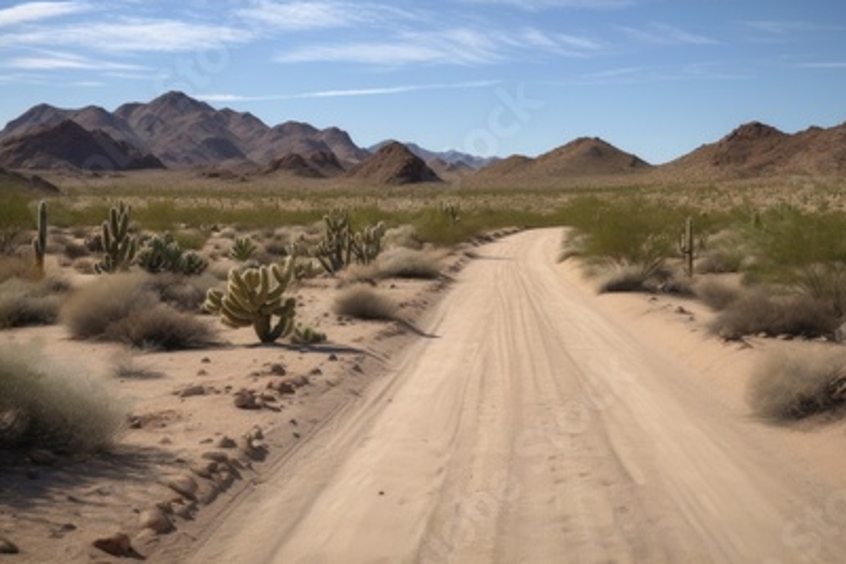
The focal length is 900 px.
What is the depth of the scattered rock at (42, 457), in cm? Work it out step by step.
Opposite edges: (27, 456), (58, 457)
Actual size ≈ 25.0 cm
Size in pixels = √((58 − 27)² + (457 − 456)²) = 31 px
Depth = focal length × actual size ÷ size in pixels = 900 × 25.0 ÷ 31 = 725.8 cm
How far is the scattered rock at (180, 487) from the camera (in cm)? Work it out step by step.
Opposite edges: (163, 477), (197, 498)
Actual size ≈ 31.9 cm
Size in pixels = √((197 − 163)² + (498 − 477)²) = 40 px
Depth = focal length × actual size ÷ size in pixels = 900 × 31.9 ÷ 40 = 717.8 cm
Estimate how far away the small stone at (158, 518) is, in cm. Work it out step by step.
Opposite edges: (139, 523), (173, 523)
Actual size ≈ 24.5 cm
Size in pixels = 173 − 139 = 34 px
Depth = focal length × actual size ÷ size in pixels = 900 × 24.5 ÷ 34 = 648.5 cm
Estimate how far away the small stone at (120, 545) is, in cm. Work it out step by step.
Opposite edges: (91, 543), (142, 557)
Actual size ≈ 34.3 cm
Size in pixels = √((142 − 91)² + (557 − 543)²) = 53 px
Depth = focal length × actual size ÷ size in pixels = 900 × 34.3 ÷ 53 = 582.5 cm
